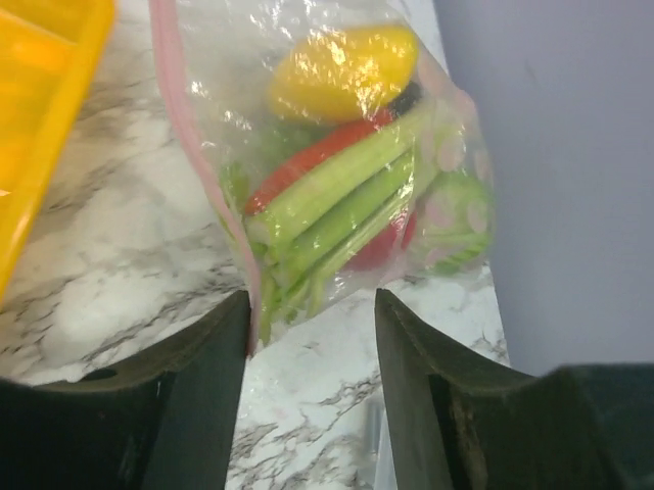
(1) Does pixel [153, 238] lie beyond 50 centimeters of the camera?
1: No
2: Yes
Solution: 1
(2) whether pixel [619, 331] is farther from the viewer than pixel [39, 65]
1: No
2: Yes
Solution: 2
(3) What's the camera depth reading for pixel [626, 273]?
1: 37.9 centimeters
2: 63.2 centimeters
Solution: 1
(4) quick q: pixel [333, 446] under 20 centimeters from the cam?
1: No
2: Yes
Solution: 1
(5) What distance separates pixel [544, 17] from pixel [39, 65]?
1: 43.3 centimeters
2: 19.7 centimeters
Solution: 1
